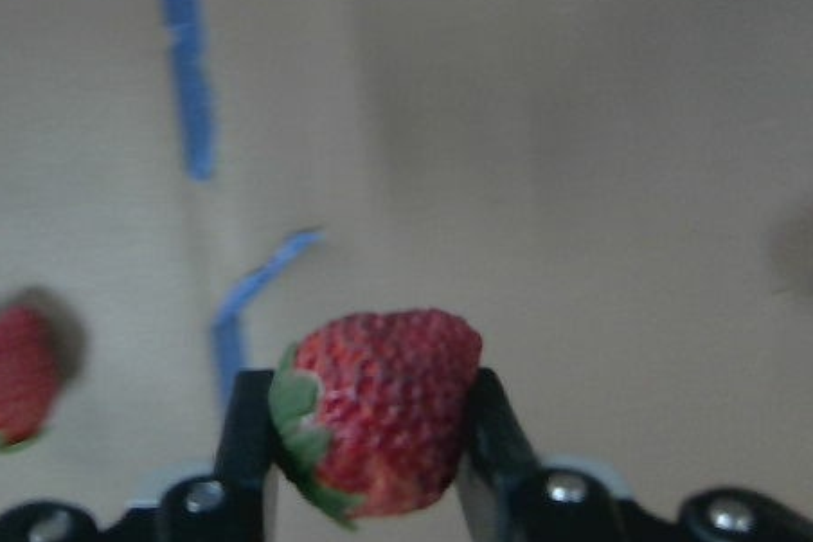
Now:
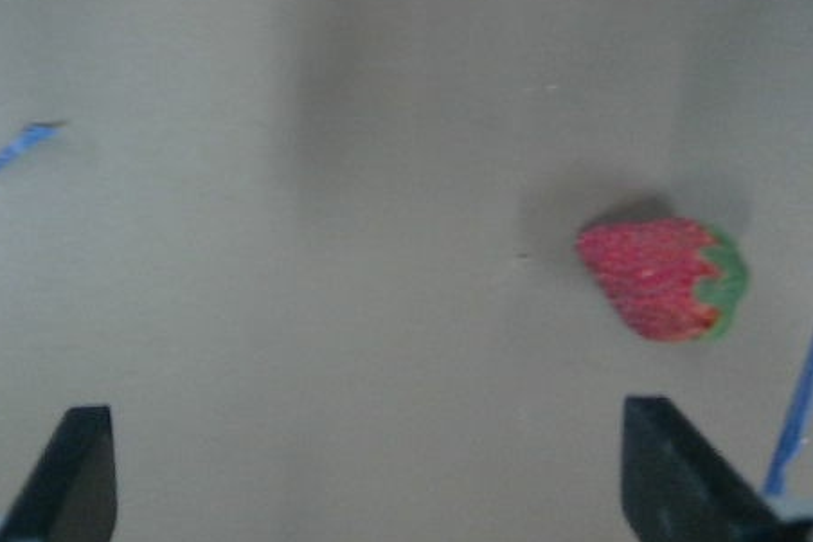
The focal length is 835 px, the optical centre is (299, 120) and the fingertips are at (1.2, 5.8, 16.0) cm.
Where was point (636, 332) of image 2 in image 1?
out of view
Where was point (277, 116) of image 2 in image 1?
[511, 192]
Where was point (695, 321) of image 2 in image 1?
out of view
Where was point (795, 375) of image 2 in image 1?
out of view
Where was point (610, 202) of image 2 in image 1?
out of view
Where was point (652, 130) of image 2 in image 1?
out of view
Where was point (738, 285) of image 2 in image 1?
out of view
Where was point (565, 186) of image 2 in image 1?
[806, 216]
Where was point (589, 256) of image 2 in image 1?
out of view
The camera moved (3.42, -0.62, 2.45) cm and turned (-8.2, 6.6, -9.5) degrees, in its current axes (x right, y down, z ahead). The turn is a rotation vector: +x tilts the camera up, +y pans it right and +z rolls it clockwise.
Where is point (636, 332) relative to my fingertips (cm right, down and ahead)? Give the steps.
Match in image 1: out of view, so can't triangulate
Depth ≈ 20.7 cm
Right of the camera = (x − centre x) × depth / focal length = (636 − 299) × 20.7 / 835 = 8.4 cm
Down from the camera = (y − centre y) × depth / focal length = (332 − 120) × 20.7 / 835 = 5.3 cm
Offset = (right, down, depth) − fingertips = (8.4, 5.3, 20.7) − (1.2, 5.8, 16.0) = (7.2, -0.5, 4.7) cm
If I closed now, would that point be between the fingertips? no
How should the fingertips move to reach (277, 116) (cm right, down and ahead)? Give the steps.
Match in image 1: (511, 192)
Lens distortion: small
Corrected for the turn = (511, 192) rotated by (8.2, -6.6, 9.5) degrees = (406, 98)
Parallax in x = 406 − 277 = 129 px
Pixels from centre = 406 − 299 = 107 px
Depth = (focal length × move right − pixels from centre × move ahead) / parallax = (835 × 3.42 − 107 × 2.45) / 129 = (2855.7 − 262.15) / 129 = 2593.55 / 129 = 20.1 cm
Right of the camera = (x − centre x) × depth / focal length = (277 − 299) × 20.1 / 835 = -0.5 cm
Down from the camera = (y − centre y) × depth / focal length = (116 − 120) × 20.1 / 835 = -0.1 cm
Offset = (right, down, depth) − fingertips = (-0.5, -0.1, 20.1) − (1.2, 5.8, 16.0) = (-1.7, -5.9, 4.1) cm
If I closed now, would that point be between the fingertips? no
